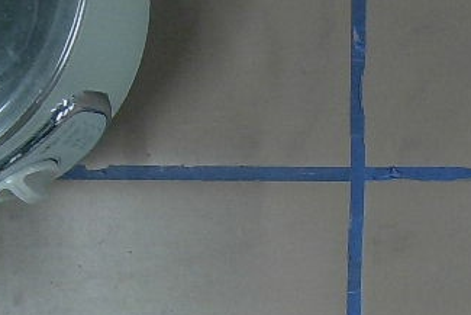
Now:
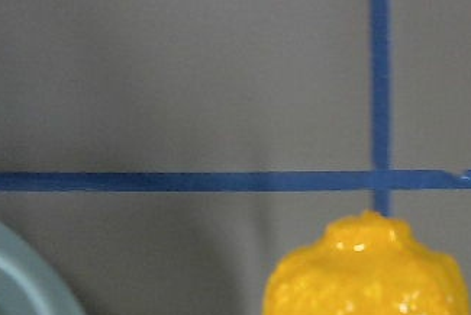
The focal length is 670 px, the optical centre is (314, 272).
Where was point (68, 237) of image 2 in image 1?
out of view
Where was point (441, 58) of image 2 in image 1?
out of view
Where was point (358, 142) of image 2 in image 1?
out of view
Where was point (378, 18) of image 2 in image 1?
out of view
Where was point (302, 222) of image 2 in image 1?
out of view
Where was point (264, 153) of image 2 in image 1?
out of view
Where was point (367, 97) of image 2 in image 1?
out of view
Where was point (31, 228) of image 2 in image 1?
out of view
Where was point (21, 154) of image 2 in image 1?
out of view
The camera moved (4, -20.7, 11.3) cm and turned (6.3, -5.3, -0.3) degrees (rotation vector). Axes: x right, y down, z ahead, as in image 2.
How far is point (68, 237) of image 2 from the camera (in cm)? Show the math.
In image 1: out of view, so can't triangulate
Estimated depth ≈ 35.5 cm
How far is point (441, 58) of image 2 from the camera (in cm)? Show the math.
In image 1: out of view, so can't triangulate
Estimated depth ≈ 33.4 cm
